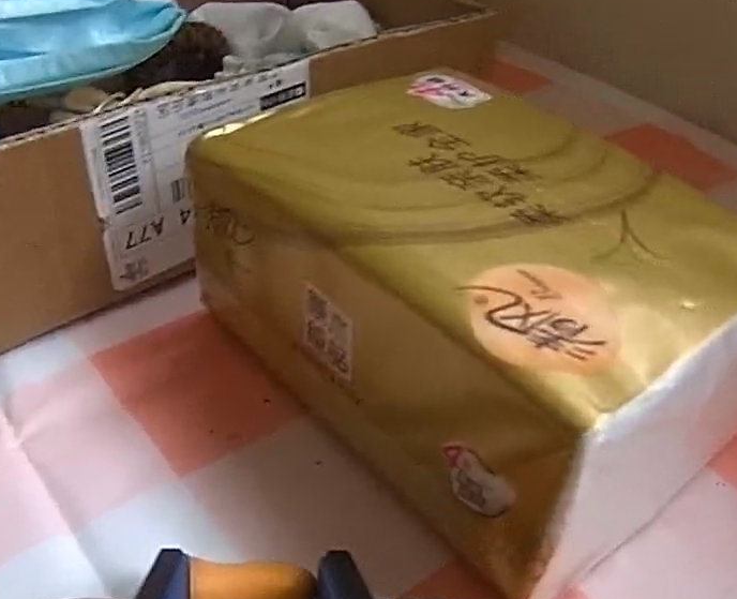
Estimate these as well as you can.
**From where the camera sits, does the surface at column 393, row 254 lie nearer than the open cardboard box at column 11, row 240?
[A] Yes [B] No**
A

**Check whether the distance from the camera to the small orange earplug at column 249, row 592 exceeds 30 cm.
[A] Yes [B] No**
B

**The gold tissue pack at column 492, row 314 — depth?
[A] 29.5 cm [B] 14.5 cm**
B

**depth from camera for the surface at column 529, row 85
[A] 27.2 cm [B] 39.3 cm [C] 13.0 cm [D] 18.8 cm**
B

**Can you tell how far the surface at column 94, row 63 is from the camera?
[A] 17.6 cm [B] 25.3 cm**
B

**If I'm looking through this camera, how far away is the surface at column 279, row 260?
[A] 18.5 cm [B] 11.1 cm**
A

